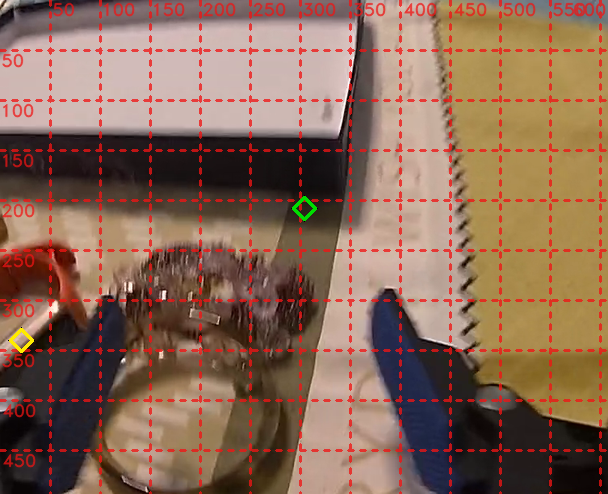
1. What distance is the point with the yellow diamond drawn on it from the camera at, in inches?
5.5
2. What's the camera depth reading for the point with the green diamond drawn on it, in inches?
8.1
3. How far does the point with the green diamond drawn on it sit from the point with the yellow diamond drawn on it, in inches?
4.8
